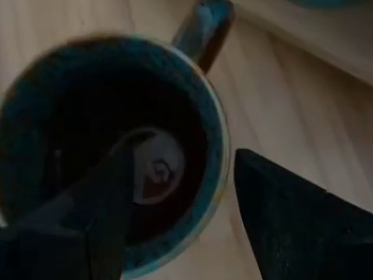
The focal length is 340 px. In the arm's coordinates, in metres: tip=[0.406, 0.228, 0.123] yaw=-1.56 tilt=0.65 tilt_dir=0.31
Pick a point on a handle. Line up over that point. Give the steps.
Handle: at (202, 23)
Going straight down, the gripper lands at: (218, 184)
Gap right in the image: about 0.004 m
Gap up in the image: about 0.061 m
Image right, in the arm's axes = (cos(yaw), sin(yaw)) = (cos(-1.56), sin(-1.56)) = (0.011, -1.000)
Image up, in the arm's axes = (-sin(yaw), cos(yaw)) = (1.000, 0.011)
Move = gap right * image right + gap up * image up = 0.004 * (0.011, -1.000) + 0.061 * (1.000, 0.011) = (0.061, -0.003) m
Goal = tip + move = (0.406, 0.228) + (0.061, -0.003) = (0.467, 0.225) m
Length of the move = sqrt(0.061^2 + (-0.003)^2) = 0.061 m
Lined up before moving (within 0.02 m)? 0.061 >= 0.02, so no
